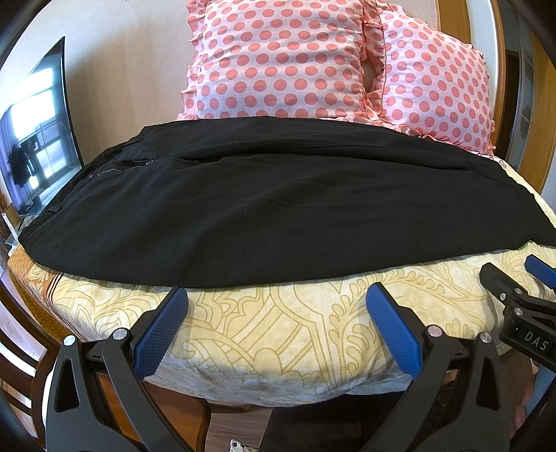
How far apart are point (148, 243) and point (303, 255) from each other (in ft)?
0.362

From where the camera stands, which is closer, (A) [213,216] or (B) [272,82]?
(A) [213,216]

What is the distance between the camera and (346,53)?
1.145 feet

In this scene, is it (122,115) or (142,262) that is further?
(122,115)

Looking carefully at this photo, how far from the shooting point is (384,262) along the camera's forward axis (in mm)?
125

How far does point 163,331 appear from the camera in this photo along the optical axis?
78 mm

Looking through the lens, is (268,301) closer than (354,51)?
Yes

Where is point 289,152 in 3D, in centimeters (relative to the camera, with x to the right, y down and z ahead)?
(1.5, -9.3, 25.7)

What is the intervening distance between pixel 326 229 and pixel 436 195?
6.05 inches

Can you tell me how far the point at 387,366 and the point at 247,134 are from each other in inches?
12.42

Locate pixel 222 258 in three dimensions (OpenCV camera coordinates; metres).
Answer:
(-0.034, 0.019, 0.129)

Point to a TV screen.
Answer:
(38, 128)

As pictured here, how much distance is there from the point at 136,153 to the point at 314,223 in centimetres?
30.2

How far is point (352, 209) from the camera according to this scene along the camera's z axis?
6.68 inches

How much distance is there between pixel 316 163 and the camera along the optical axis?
0.786 ft

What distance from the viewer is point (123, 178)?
8.98 inches

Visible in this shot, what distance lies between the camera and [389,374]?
0.276 ft

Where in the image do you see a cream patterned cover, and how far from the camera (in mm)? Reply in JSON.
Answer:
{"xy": [278, 333], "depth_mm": 98}

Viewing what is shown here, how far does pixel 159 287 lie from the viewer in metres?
0.117
